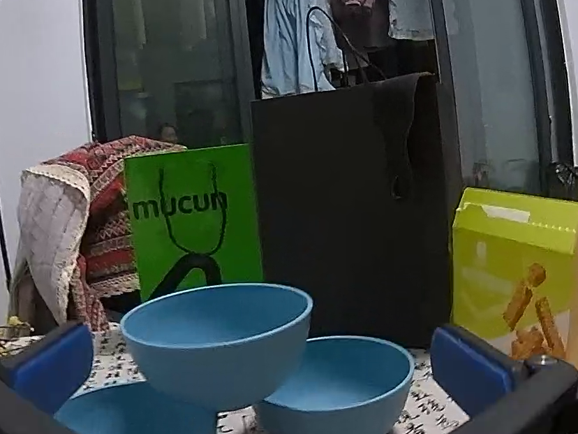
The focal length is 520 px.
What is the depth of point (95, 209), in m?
1.208
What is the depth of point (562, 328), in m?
0.407
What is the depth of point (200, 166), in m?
0.700
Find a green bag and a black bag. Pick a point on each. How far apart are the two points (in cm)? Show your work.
Green bag: at (193, 212), depth: about 70.0 cm
Black bag: at (352, 189), depth: about 64.0 cm
Difference in the image plane: about 20.7 cm
Depth difference = 70.0 - 64.0 = 6.0 cm
Total distance = sqrt(difference in the image plane^2 + depth difference^2) = sqrt(20.7^2 + 6.0^2) = 21.6 cm
